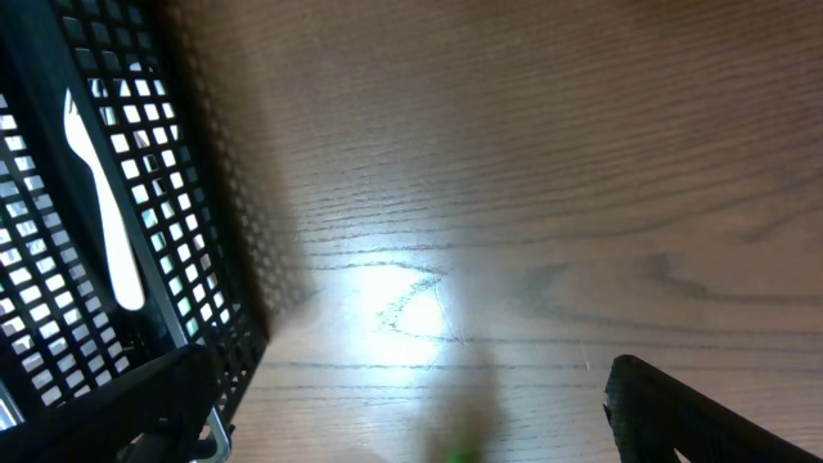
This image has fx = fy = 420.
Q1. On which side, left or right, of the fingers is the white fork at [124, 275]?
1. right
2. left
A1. 2. left

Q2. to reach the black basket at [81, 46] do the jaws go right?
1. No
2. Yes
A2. 1. No

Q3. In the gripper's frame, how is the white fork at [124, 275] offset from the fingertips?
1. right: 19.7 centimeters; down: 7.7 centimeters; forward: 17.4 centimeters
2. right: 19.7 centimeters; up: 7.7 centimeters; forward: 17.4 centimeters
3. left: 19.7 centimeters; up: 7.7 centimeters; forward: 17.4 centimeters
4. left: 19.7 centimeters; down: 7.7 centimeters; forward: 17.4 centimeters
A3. 4. left: 19.7 centimeters; down: 7.7 centimeters; forward: 17.4 centimeters

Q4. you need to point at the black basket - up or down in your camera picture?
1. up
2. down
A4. 1. up

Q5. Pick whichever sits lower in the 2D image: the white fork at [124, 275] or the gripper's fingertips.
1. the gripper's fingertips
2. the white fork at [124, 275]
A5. 1. the gripper's fingertips

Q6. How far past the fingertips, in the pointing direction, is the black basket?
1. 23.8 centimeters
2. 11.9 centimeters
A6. 2. 11.9 centimeters

